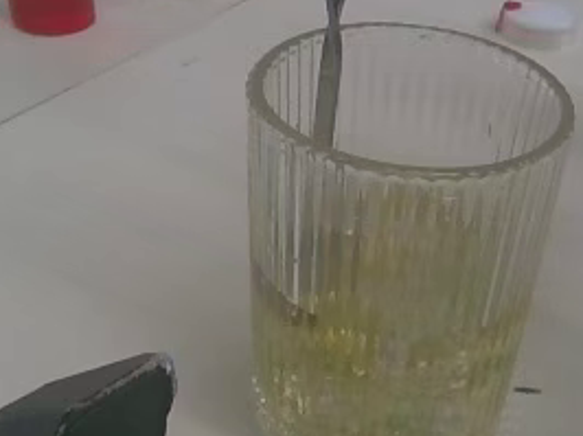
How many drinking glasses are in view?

There is one drinking glass in view.

Which is closer to the camera if you compare the spot at x=439, y=178 and the spot at x=553, y=82? Tell me briefly.

the spot at x=439, y=178

How far from the cap located at x=538, y=20 is the spot at x=439, y=178? Tell me briefly.

~28.8 centimeters

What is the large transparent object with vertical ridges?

A drinking glass

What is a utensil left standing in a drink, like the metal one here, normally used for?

It is normally used for stirring.

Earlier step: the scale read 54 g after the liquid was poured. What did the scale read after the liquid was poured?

The scale read 54 g.

From this vantage point, how far off is the cap located at x=538, y=20? Tell me briefly.

Approximately 41.6 centimeters.

